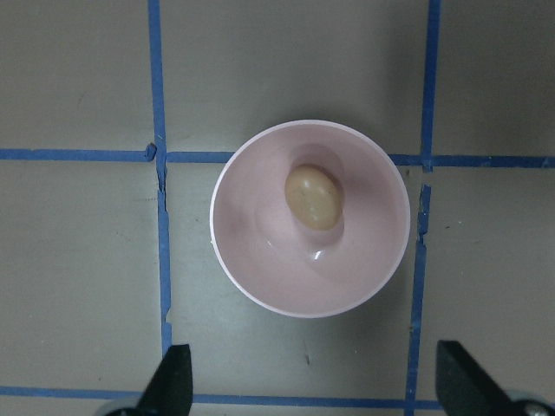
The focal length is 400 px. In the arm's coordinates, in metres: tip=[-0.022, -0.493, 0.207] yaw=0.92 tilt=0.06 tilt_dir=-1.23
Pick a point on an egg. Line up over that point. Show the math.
Egg: pixel (313, 195)
Going straight down, the gripper lands at: (300, 238)
Gap right in the picture ≈ 0.009 m
Gap up in the picture ≈ 0.044 m
Picture right, in the arm's axes = (cos(yaw), sin(yaw)) = (cos(0.92), sin(0.92)) = (0.606, 0.796)
Picture up, in the arm's axes = (-sin(yaw), cos(yaw)) = (-0.796, 0.606)
Move = gap right * picture right + gap up * picture up = 0.009 * (0.606, 0.796) + 0.044 * (-0.796, 0.606) = (-0.030, 0.034) m
Goal = tip + move = (-0.022, -0.493) + (-0.030, 0.034) = (-0.052, -0.459) m
Length of the move = sqrt((-0.030)^2 + 0.034^2) = 0.045 m
Lined up before moving (within 0.02 m)? 0.045 >= 0.02, so no
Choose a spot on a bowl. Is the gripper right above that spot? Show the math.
Bowl: pixel (299, 270)
Going straight down, the gripper lands at: (300, 238)
Gap right in the picture ≈ -0.001 m
Gap up in the picture ≈ -0.026 m
Picture right, in the arm's axes = (cos(yaw), sin(yaw)) = (cos(0.92), sin(0.92)) = (0.606, 0.796)
Picture up, in the arm's axes = (-sin(yaw), cos(yaw)) = (-0.796, 0.606)
Move = gap right * picture right + gap up * picture up = -0.001 * (0.606, 0.796) + (-0.026) * (-0.796, 0.606) = (0.020, -0.017) m
Goal = tip + move = (-0.022, -0.493) + (0.020, -0.017) = (-0.002, -0.510) m
Length of the move = sqrt(0.020^2 + (-0.017)^2) = 0.026 m
Lined up (within 0.02 m)? 0.026 >= 0.02, so no
